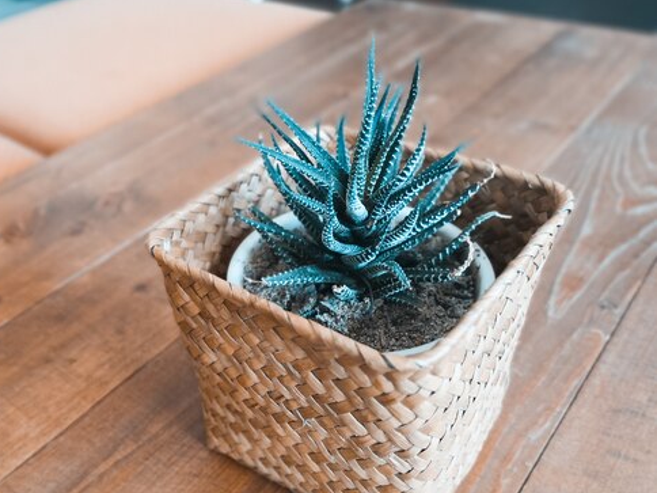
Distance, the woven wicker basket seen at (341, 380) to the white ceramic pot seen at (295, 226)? 4.2 inches.
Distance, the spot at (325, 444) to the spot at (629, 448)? 5.6 inches.
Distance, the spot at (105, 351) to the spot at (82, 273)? 2.7 inches.
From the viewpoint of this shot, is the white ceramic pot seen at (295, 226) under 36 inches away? Yes.
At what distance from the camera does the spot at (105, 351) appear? 22.0 inches.
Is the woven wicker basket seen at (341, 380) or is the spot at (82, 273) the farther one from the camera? The spot at (82, 273).
